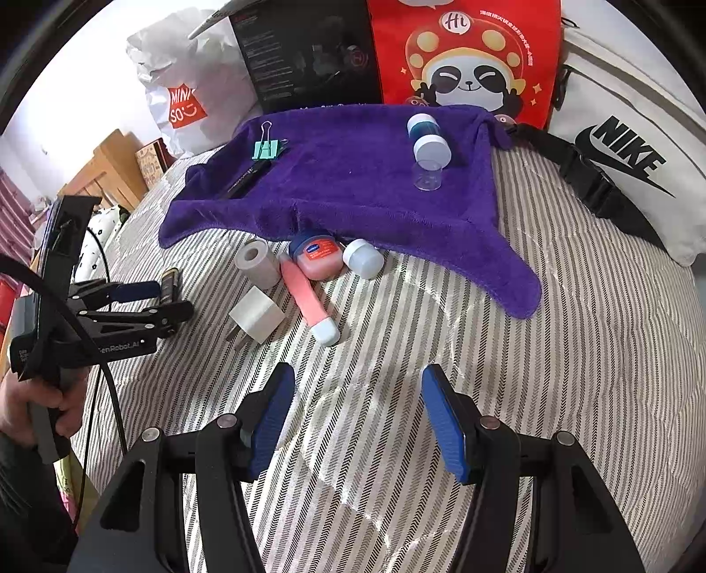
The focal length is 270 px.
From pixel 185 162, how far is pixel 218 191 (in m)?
0.234

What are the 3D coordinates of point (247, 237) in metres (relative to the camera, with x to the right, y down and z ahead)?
(-0.109, -0.061, 0.244)

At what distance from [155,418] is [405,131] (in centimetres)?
39.9

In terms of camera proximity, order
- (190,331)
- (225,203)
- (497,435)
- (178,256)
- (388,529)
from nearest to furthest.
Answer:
(497,435) < (388,529) < (190,331) < (225,203) < (178,256)

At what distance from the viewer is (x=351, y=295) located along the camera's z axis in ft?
0.633

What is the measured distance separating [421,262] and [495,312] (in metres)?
0.065

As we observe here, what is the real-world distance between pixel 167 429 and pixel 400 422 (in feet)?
0.598

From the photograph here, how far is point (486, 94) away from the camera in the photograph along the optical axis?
237 mm

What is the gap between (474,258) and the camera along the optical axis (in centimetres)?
16.8

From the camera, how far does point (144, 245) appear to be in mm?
291

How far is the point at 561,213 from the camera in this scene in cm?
20.2

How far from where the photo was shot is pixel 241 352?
0.605ft

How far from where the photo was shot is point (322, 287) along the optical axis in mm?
200

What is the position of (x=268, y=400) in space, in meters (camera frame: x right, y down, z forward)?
(-0.031, 0.035, 0.086)

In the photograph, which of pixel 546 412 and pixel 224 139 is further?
pixel 224 139

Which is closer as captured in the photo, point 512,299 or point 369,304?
point 512,299

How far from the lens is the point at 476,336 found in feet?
0.533
